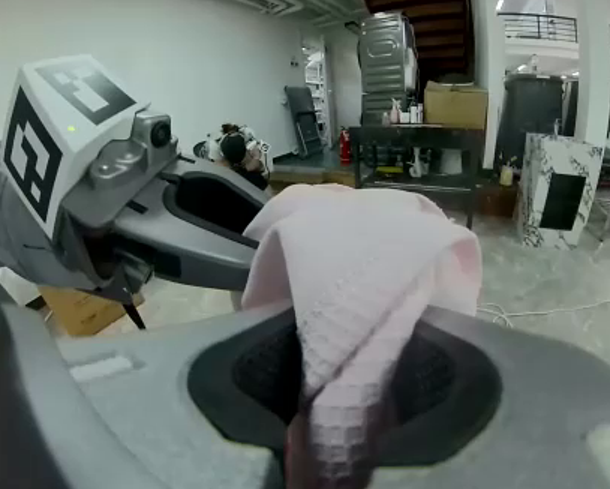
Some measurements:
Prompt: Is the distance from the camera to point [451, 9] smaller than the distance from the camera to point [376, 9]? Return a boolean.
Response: True

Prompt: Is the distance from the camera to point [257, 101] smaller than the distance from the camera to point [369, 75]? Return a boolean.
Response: False

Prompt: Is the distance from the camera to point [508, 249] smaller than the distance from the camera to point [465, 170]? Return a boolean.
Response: True

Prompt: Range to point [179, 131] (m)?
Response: I'd estimate 2.06 meters.

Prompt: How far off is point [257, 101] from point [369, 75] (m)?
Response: 1.56 meters

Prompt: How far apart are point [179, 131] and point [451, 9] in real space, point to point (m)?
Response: They're about 3.47 meters apart.

